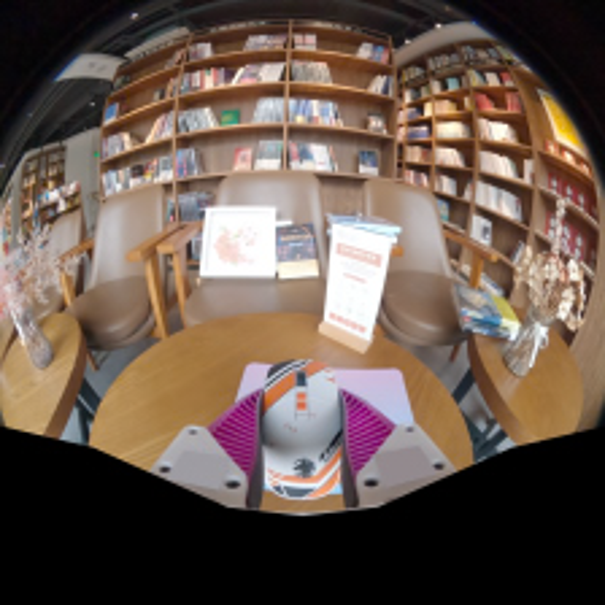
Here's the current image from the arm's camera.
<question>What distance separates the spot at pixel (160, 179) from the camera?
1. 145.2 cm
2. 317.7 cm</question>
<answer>1</answer>
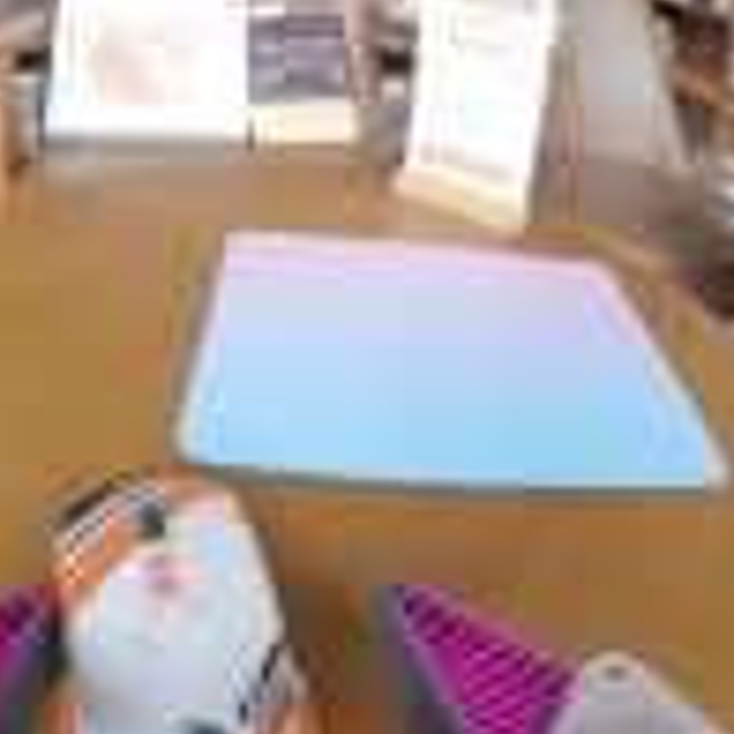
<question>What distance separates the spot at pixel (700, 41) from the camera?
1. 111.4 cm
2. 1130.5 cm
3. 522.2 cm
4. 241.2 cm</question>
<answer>4</answer>
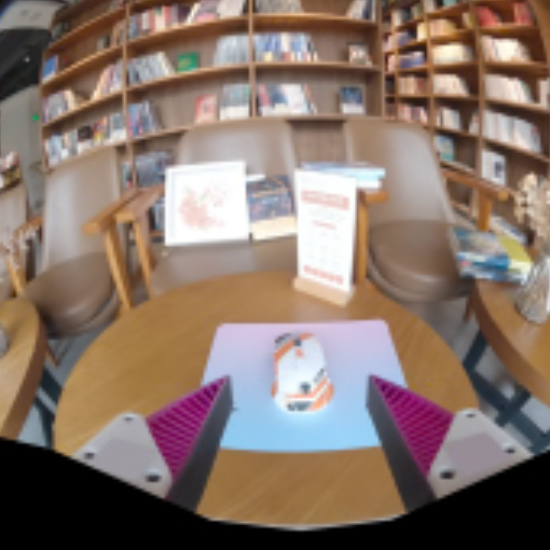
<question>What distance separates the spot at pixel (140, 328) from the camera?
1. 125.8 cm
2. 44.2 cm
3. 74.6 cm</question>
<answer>2</answer>
